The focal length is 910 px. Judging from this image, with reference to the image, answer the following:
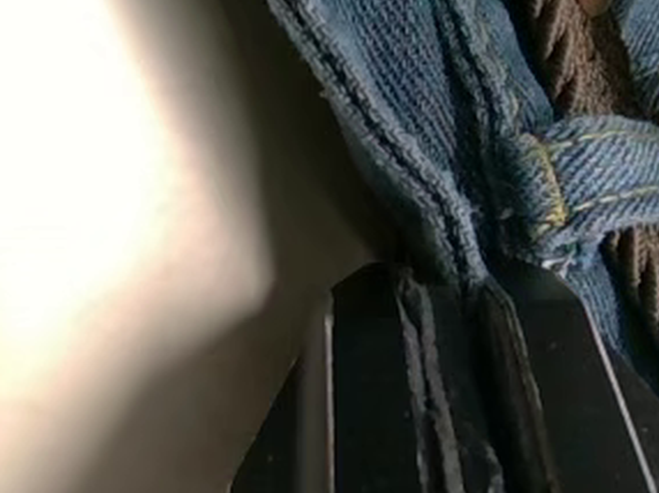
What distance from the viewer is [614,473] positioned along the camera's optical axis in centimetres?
6.1

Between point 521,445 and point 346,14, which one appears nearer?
point 521,445

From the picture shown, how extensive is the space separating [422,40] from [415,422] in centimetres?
4.2

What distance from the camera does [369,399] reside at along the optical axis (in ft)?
0.216

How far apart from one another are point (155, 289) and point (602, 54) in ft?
0.189

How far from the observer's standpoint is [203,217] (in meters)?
0.090

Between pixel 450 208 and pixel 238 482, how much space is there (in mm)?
34

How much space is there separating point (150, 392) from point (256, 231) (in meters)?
0.020

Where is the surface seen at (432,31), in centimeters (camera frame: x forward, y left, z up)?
(9.2, -1.0, 2.1)

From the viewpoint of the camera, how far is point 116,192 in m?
0.084

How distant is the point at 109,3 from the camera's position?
0.086 metres

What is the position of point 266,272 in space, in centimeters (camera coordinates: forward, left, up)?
(9.4, 0.6, -0.3)

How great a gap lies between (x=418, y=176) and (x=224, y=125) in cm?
2.1

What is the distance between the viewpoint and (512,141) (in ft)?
0.300

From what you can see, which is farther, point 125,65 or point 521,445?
point 125,65

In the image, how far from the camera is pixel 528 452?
6.3cm

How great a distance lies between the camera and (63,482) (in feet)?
0.255

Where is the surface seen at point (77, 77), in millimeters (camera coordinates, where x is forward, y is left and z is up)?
(83, 22, 15)

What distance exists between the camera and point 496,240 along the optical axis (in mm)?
90

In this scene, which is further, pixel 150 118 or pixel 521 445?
pixel 150 118
